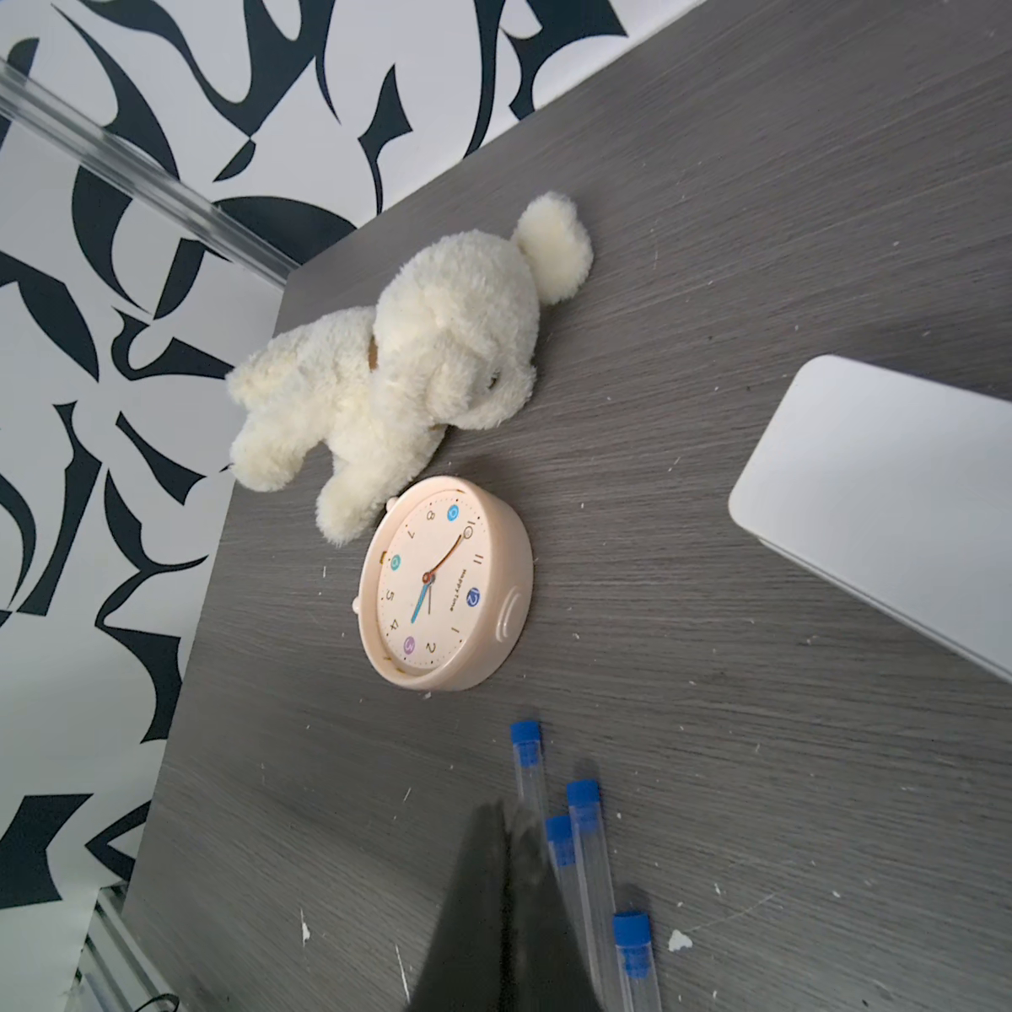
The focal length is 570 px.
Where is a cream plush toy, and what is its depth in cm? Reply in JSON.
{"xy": [421, 356], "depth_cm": 30.4}
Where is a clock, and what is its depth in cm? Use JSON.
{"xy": [444, 592], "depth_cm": 33.8}
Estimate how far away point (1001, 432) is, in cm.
16.6
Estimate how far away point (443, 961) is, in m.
0.07
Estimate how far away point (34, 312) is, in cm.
58.5
